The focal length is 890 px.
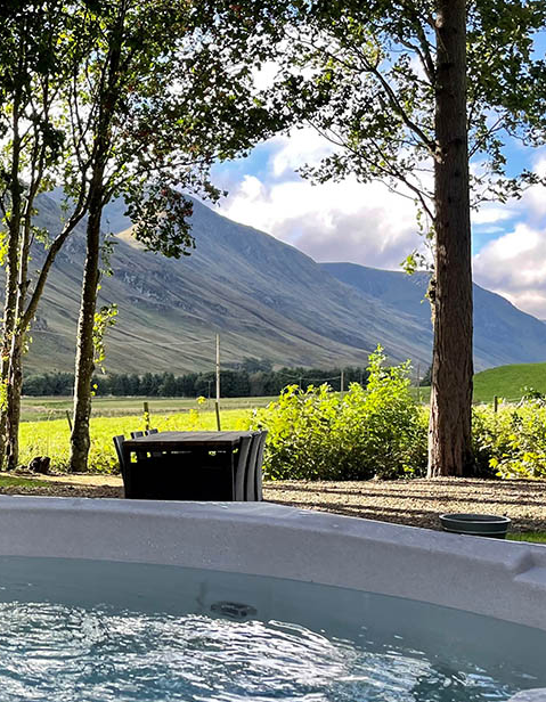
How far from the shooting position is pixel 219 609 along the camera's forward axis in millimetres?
2826

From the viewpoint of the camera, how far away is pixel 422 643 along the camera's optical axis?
2.49m

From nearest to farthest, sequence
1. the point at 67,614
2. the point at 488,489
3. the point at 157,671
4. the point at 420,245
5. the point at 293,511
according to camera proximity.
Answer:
the point at 157,671 < the point at 67,614 < the point at 293,511 < the point at 488,489 < the point at 420,245

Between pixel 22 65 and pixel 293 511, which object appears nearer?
pixel 293 511

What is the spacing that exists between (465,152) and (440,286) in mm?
1029

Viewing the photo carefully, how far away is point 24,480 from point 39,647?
4.46 metres

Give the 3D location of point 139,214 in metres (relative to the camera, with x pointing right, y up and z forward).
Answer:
(-1.32, 1.34, 8.79)

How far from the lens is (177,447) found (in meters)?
4.83

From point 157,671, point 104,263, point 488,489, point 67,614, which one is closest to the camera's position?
point 157,671

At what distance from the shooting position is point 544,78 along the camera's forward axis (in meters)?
6.94

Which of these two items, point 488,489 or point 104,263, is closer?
point 488,489

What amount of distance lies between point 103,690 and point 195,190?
23.8 feet

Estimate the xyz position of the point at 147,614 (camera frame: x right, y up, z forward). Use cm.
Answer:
(-40, -83, 277)

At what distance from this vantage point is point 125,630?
261cm

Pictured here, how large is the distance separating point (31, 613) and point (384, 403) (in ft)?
18.5

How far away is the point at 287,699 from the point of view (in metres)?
2.07

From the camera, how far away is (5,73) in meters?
6.95

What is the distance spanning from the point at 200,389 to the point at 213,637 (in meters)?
23.7

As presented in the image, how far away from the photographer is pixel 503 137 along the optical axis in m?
7.86

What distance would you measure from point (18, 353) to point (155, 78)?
2881mm

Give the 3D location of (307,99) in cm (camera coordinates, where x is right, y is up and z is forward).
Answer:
(29, 215, 774)

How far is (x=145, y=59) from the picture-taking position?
8284 mm

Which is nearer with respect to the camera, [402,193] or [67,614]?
[67,614]
